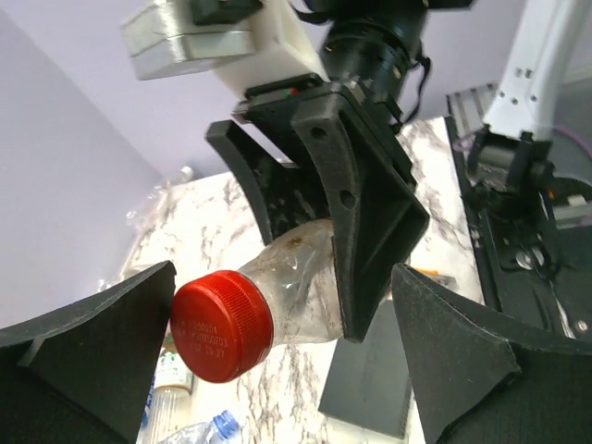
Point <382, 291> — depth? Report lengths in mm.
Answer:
201 millimeters
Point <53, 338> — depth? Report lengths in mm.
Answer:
76 millimeters
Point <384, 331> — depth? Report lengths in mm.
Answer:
467 millimeters
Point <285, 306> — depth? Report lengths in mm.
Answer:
151 millimeters
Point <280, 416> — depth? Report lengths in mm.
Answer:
475 millimeters
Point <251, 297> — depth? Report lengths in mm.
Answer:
132 millimeters
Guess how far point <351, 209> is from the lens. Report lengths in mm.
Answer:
167 millimeters
